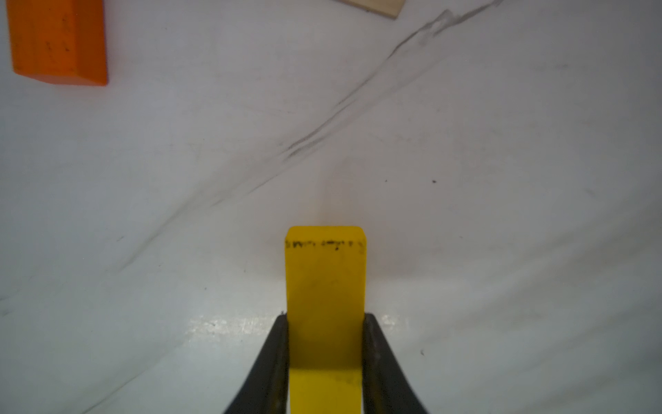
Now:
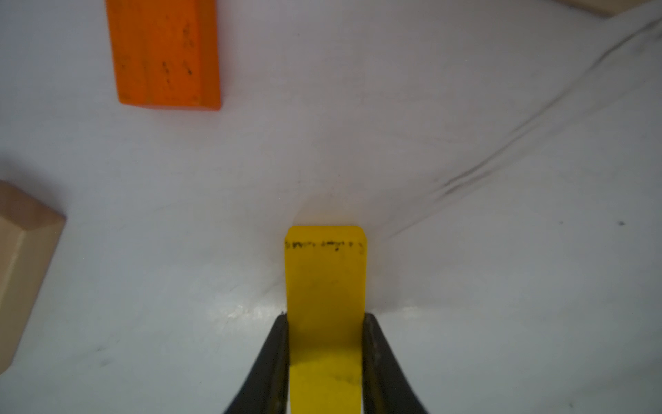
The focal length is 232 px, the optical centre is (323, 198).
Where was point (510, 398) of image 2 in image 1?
hidden
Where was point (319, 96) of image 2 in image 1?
[182, 75]
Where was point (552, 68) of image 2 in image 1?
[360, 55]
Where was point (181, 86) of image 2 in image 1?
[61, 60]
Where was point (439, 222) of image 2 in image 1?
[287, 179]
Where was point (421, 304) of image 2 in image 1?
[281, 255]
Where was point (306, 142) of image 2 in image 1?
[174, 111]
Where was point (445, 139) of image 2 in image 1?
[284, 110]
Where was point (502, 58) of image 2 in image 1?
[321, 47]
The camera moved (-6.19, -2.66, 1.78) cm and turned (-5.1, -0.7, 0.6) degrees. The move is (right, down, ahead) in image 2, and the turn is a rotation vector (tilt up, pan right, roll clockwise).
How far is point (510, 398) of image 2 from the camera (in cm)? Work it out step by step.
Same point in image 1: hidden, so can't triangulate
Estimated depth ~ 10.9 cm
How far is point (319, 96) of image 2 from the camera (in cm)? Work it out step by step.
Same point in image 1: (182, 75)
Lens distortion: small, but non-square pixels can throw off triangulation
Estimated depth ~ 8.3 cm
